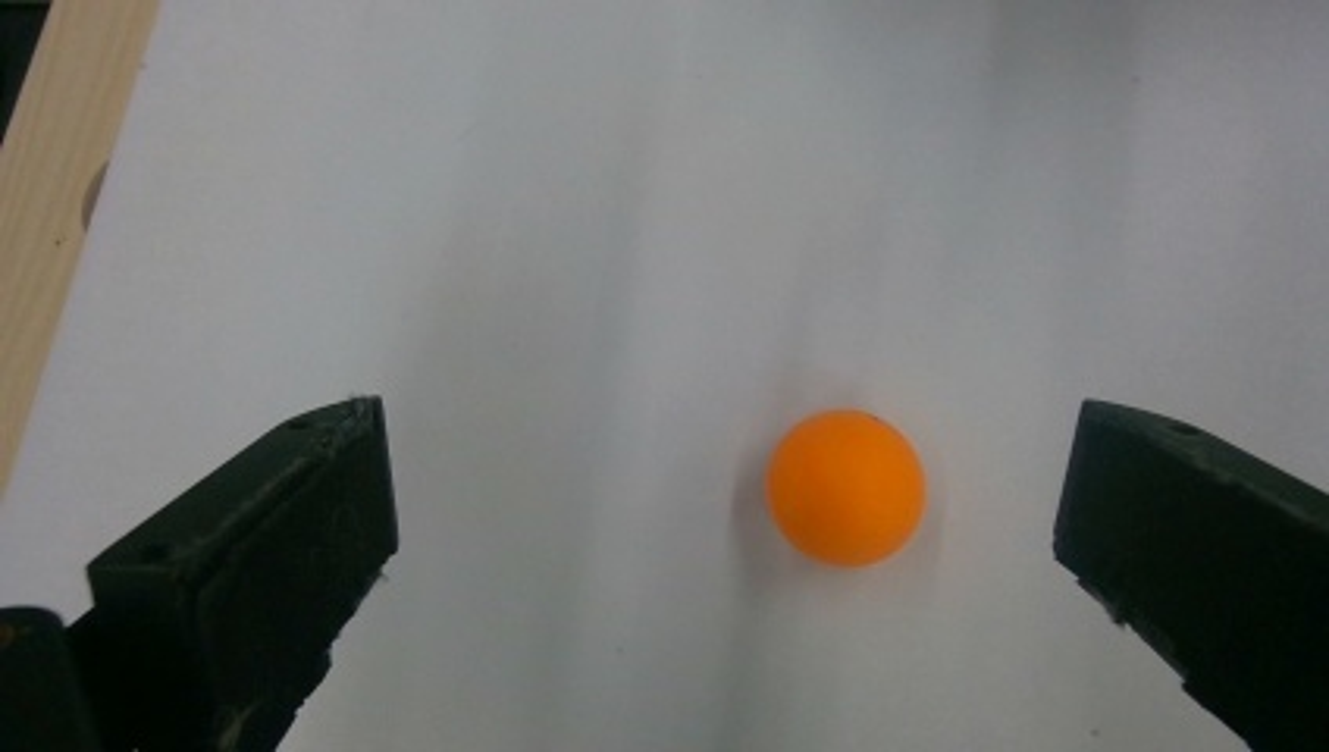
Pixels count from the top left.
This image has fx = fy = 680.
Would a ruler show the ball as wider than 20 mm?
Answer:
yes
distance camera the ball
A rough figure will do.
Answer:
162 mm
